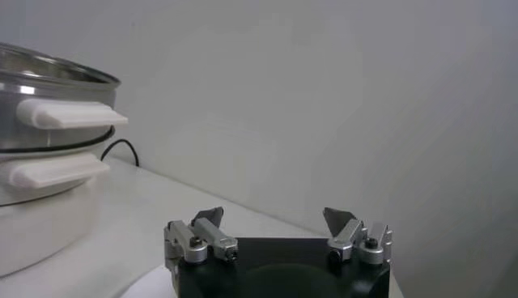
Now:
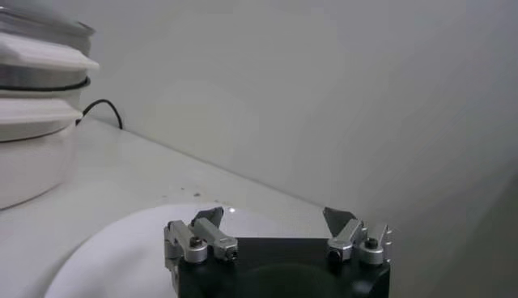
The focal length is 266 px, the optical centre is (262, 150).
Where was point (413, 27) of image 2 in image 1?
[427, 58]
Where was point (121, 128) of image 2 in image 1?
[137, 165]
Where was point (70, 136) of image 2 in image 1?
[95, 185]
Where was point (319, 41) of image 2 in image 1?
[333, 75]
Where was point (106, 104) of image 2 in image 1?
[124, 143]
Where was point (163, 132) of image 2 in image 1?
[180, 168]
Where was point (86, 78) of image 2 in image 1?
[110, 127]
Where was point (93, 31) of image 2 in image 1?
[119, 83]
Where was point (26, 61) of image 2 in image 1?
[64, 127]
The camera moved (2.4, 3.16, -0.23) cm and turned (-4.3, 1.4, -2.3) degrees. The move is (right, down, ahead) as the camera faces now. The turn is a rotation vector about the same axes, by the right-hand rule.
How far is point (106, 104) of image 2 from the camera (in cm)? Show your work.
Match in image 1: (124, 143)
Lens distortion: small
Without the rotation = (124, 143) rotated by (4.3, -1.4, 2.3) degrees = (116, 117)
Disparity in y = 117 − 104 = 13 px
Pixels from centre = 117 − 150 = -33 px
Depth = (focal length × move down − pixels from centre × move ahead) ÷ disparity = (266 × 3.16 − (-33) × (-0.23)) ÷ 13 = (840.56 − 7.59) ÷ 13 = 832.97 ÷ 13 = 64.1 cm
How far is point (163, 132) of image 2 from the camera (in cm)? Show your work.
Match in image 1: (180, 168)
Lens distortion: small
Without the rotation = (180, 168) rotated by (4.3, -1.4, 2.3) degrees = (173, 145)
Disparity in y = 145 − 132 = 13 px
Pixels from centre = 145 − 150 = -5 px
Depth = (focal length × move down − pixels from centre × move ahead) ÷ disparity = (266 × 3.16 − (-5) × (-0.23)) ÷ 13 = (840.56 − 1.15) ÷ 13 = 839.41 ÷ 13 = 64.6 cm
